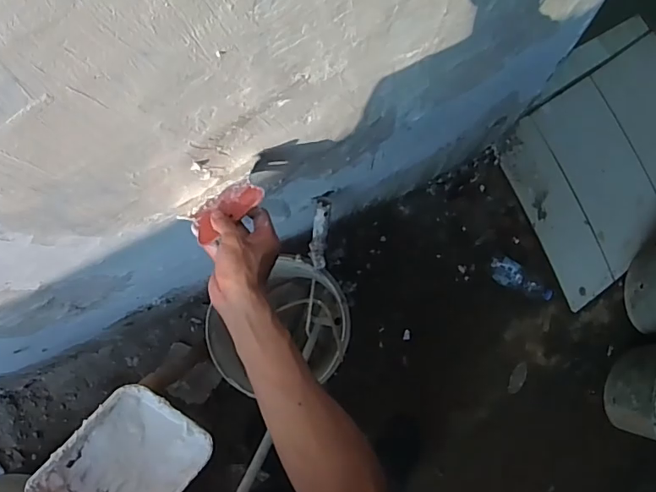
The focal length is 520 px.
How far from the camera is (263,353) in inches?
19.43

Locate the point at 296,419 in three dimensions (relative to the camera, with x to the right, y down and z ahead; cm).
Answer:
(-2.2, 16.1, 46.4)

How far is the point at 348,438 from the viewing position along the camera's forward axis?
17.81 inches

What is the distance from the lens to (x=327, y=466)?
17.08 inches

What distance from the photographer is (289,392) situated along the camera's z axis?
1.558ft

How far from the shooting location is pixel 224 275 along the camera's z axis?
0.518 metres

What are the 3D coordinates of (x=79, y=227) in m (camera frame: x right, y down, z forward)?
(-0.287, -0.018, 0.552)

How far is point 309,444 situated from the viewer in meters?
0.451

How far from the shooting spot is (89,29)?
0.891 ft

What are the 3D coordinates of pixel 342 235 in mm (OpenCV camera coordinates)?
(44, -32, 1546)

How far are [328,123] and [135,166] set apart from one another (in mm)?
262

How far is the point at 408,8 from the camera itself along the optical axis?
18.87 inches

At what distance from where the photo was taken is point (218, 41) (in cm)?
36.2

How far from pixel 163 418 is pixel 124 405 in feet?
0.140

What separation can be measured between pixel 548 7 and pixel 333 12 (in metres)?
0.488
